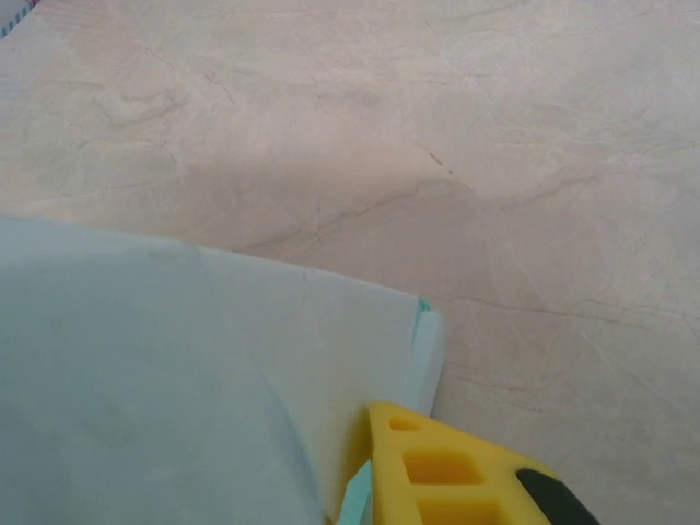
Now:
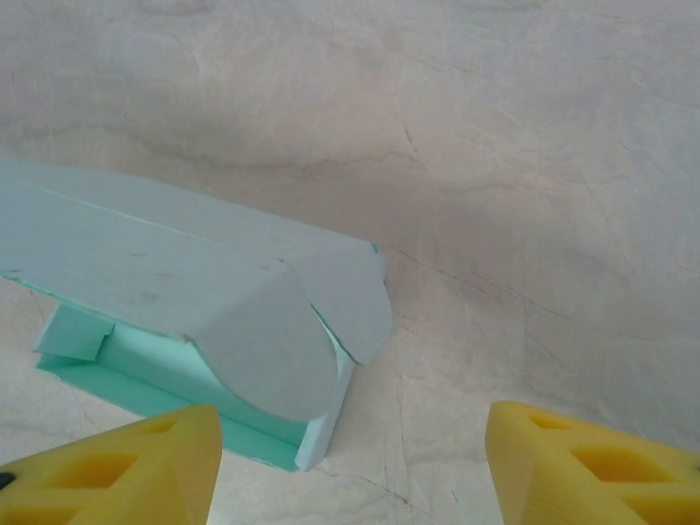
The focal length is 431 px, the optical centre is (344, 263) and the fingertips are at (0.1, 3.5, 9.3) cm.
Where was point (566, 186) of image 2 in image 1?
[671, 157]
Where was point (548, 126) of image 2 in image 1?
[610, 99]
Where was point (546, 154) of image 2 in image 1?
[623, 129]
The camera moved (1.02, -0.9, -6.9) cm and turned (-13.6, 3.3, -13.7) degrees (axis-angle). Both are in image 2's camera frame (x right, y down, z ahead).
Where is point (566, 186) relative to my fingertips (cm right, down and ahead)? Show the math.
Same point in image 1: (671, 157)
Lens distortion: small
Without the rotation = (671, 157) rotated by (13.6, -3.3, 13.7) degrees = (682, 131)
Disparity in x = 682 − 566 = 116 px
Pixels from centre = 682 − 344 = 338 px
Depth = (focal length × move right − pixels from centre × move ahead) / disparity = (431 × 1.02 − 338 × (-6.9)) / 116 = (439.62 − (-2332.2)) / 116 = 2771.82 / 116 = 23.9 cm
Right of the camera = (x − centre x) × depth / focal length = (566 − 344) × 23.9 / 431 = 12.3 cm
Down from the camera = (y − centre y) × depth / focal length = (186 − 263) × 23.9 / 431 = -4.3 cm
From the fingertips = (right, down, depth) − fingertips = (12.3, -4.3, 23.9) − (0.1, 3.5, 9.3) = (12.2, -7.8, 14.6) cm
Between the fingers? no
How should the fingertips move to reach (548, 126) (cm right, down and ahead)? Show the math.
Same point in image 1: (610, 99)
Lens distortion: small
Without the rotation = (610, 99) rotated by (13.6, -3.3, 13.7) degrees = (649, 52)
Disparity in x = 649 − 548 = 101 px
Pixels from centre = 649 − 344 = 305 px
Depth = (focal length × move right − pixels from centre × move ahead) / disparity = (431 × 1.02 − 305 × (-6.9)) / 101 = (439.62 − (-2104.5)) / 101 = 2544.12 / 101 = 25.2 cm
Right of the camera ≈ 12.0 cm
Down from the camera ≈ -8.1 cm
From the fingertips = (right, down, depth) − fingertips = (12.0, -8.1, 25.2) − (0.1, 3.5, 9.3) = (11.9, -11.6, 15.9) cm
Between the fingers? no
